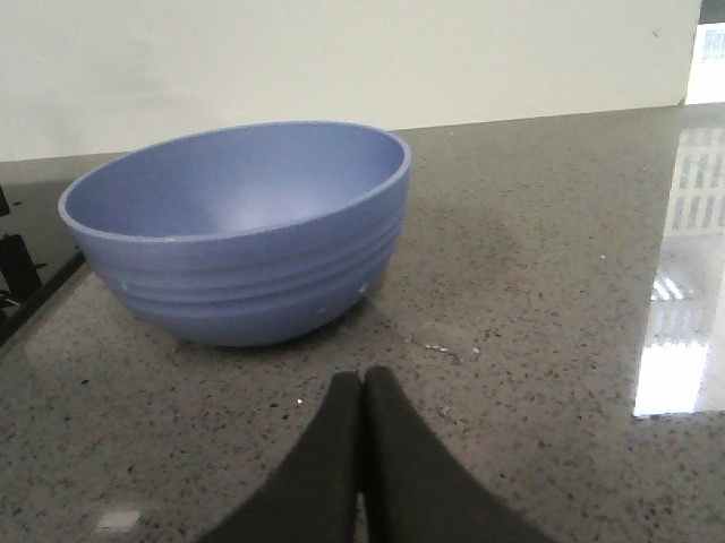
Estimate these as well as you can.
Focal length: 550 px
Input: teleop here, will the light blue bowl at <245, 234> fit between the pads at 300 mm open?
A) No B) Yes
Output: B) Yes
